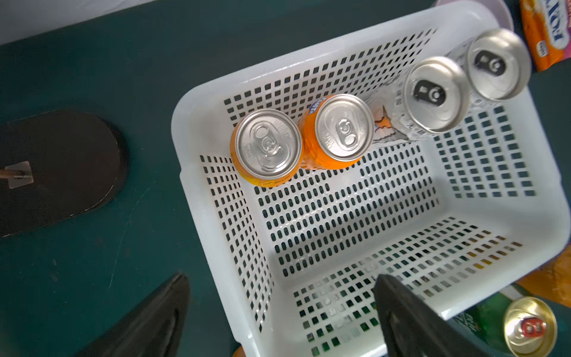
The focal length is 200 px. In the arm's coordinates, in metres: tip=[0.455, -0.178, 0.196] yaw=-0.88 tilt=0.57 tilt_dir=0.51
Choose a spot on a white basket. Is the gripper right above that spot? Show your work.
White basket: pixel (447, 212)
Going straight down, the gripper lands at: (267, 225)
Offset right in the image ≈ 0.264 m
Offset up in the image ≈ 0.012 m
Image right, in the arm's axes = (cos(yaw), sin(yaw)) = (cos(-0.88), sin(-0.88)) = (0.637, -0.771)
Image up, in the arm's axes = (-sin(yaw), cos(yaw)) = (0.771, 0.637)
Move = offset right · image right + offset up · image up = 0.264 · (0.637, -0.771) + 0.012 · (0.771, 0.637) = (0.177, -0.196) m
Target = tip + move = (0.455, -0.178) + (0.177, -0.196) = (0.632, -0.374) m
Length of the move = √(0.177² + (-0.196)²) = 0.264 m
Lined up (within 0.02 m)? 0.264 ≥ 0.02, so no
